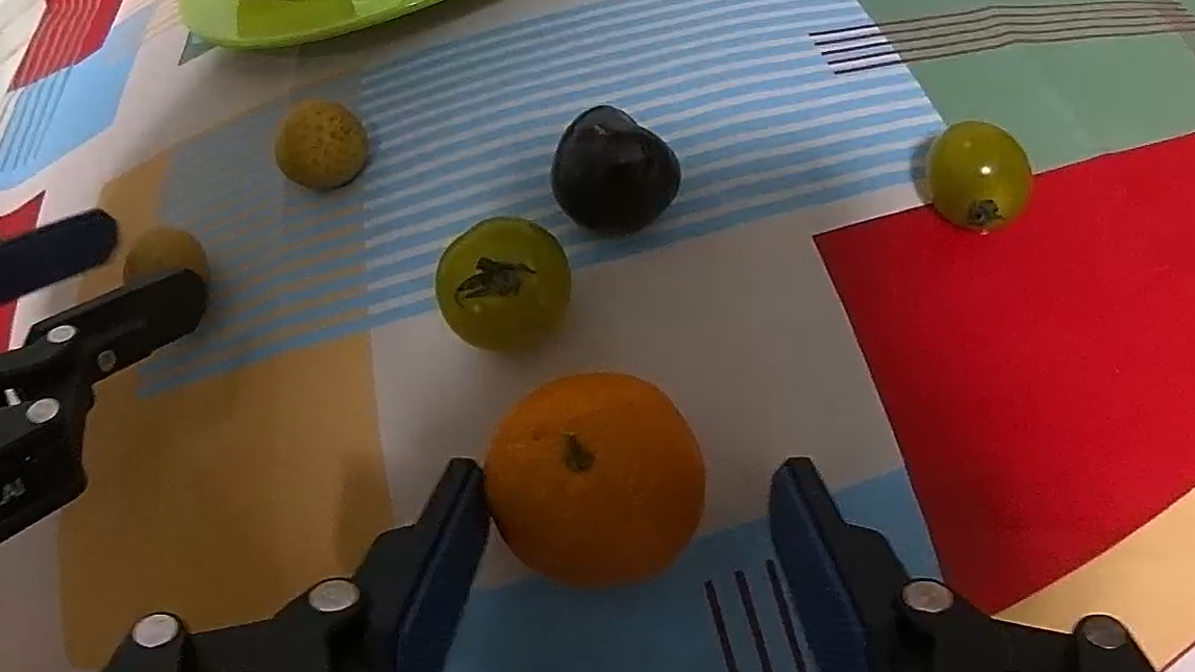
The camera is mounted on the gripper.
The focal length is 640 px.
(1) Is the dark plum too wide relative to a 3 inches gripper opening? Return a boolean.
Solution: false
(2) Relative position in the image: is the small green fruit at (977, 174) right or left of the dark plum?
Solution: right
